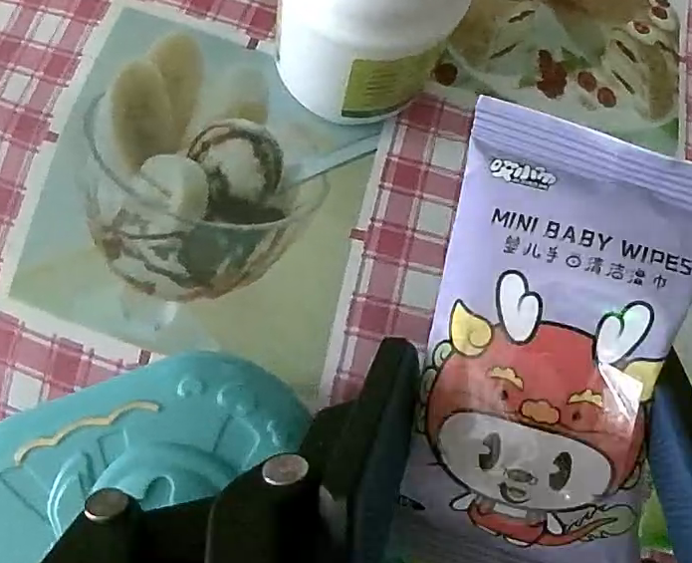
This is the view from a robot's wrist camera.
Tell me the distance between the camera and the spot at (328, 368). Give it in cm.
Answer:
19.7 centimetres
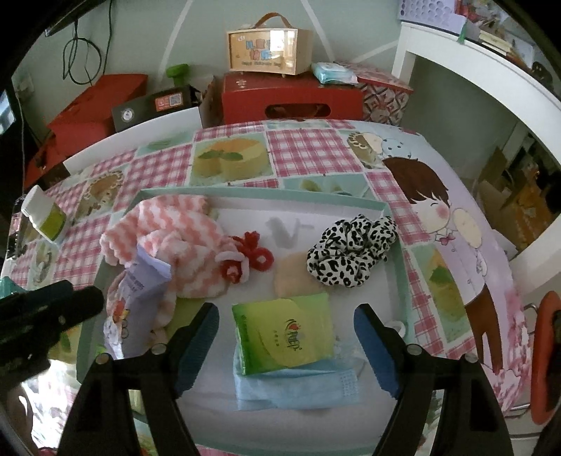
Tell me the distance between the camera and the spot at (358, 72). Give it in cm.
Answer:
41.9 centimetres
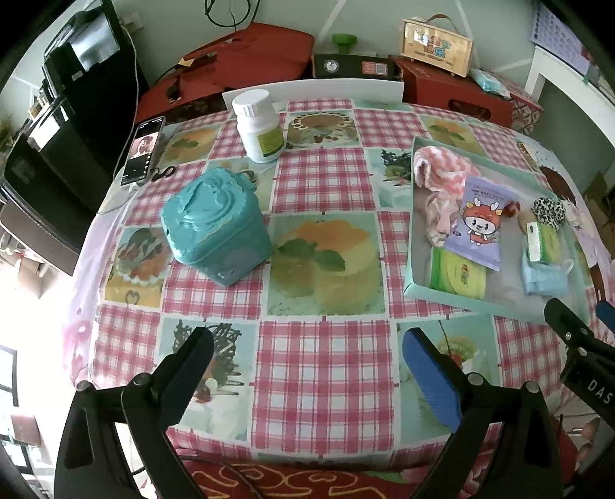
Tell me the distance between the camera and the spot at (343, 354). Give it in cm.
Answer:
19.7 centimetres
